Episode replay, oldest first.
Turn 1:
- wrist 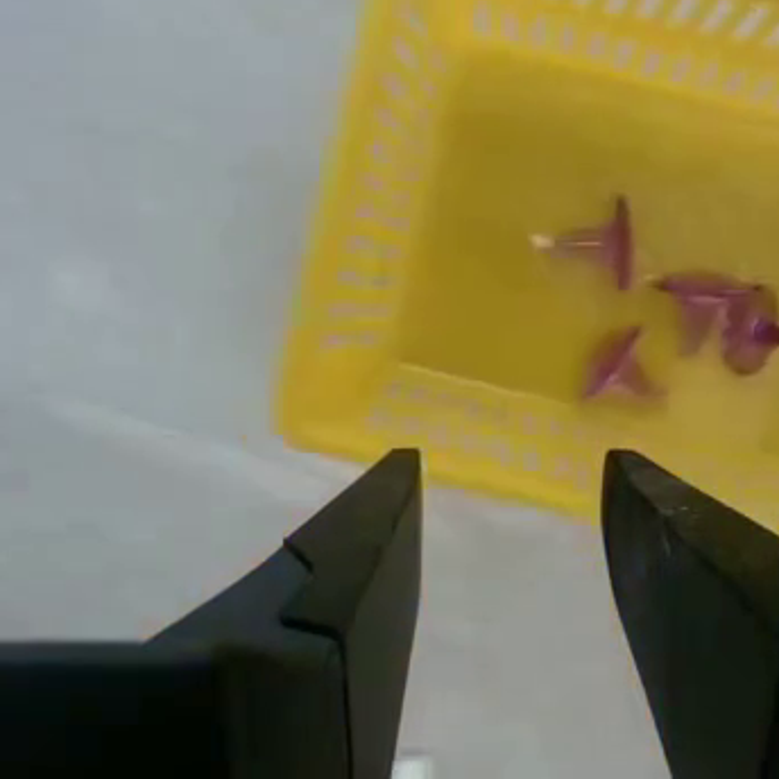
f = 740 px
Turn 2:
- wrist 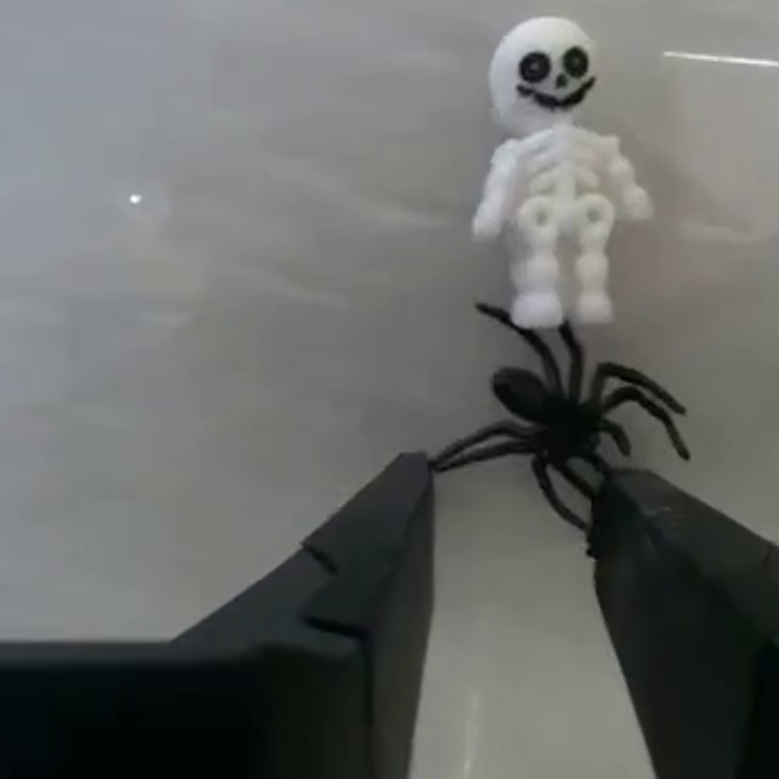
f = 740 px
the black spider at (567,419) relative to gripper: Right 0.003 m / up 0.018 m / back 0.012 m
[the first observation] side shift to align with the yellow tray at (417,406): Left 0.021 m
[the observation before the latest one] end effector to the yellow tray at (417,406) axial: 0.070 m
